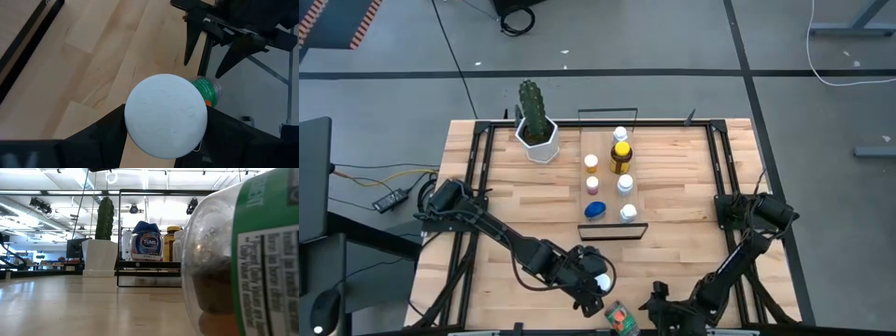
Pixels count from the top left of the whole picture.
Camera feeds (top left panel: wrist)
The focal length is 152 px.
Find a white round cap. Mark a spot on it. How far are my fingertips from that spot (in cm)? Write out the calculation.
Where the fingertips would meet: at (164, 111), depth: about 11.0 cm
White round cap: at (166, 116), depth: about 8.6 cm
Ahead = object depth - fingertip depth = 8.6 - 11.0 = -2.4 cm
Right of the fingertips: about -0.1 cm
Down from the fingertips: about -0.1 cm
Total distance = sqrt(ahead^2 + right^2 + down^2) = sqrt((-2.4)^2 + (-0.1)^2 + (-0.1)^2) = 2.4 cm
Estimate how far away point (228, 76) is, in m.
1.51
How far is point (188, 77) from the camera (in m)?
0.31
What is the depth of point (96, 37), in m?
0.25
